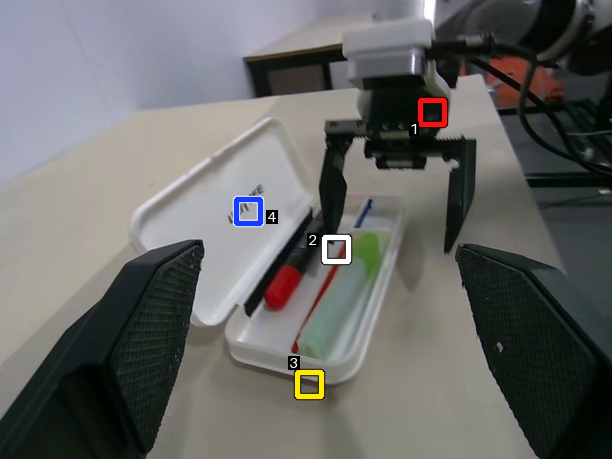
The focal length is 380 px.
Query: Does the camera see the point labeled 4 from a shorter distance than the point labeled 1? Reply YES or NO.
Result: NO
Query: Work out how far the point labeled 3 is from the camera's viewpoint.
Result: 20.8 cm
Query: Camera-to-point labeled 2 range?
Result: 31.4 cm
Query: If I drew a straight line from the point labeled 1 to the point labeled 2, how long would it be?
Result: 12.9 cm
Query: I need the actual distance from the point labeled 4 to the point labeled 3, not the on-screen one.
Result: 13.9 cm
